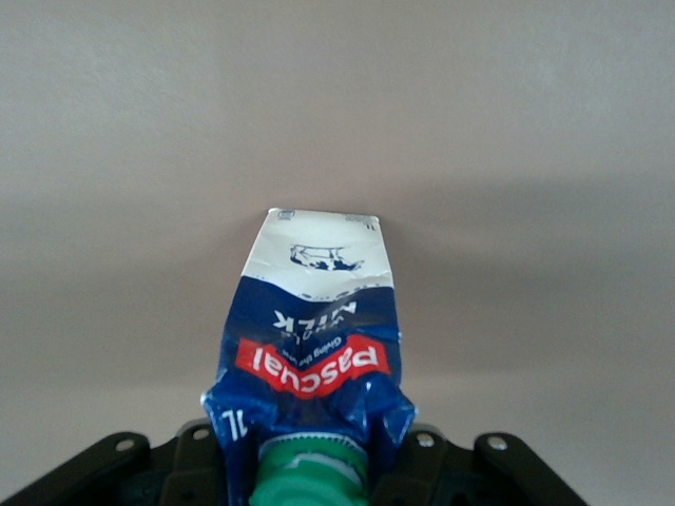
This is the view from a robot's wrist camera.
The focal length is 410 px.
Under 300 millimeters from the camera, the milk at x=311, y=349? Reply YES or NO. YES
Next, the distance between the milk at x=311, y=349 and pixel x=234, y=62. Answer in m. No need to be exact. about 0.20 meters
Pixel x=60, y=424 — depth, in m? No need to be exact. about 0.34 meters
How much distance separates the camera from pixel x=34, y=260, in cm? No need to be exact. about 29 centimeters
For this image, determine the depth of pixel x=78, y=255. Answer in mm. about 292 millimeters
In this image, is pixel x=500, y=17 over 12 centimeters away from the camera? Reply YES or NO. YES
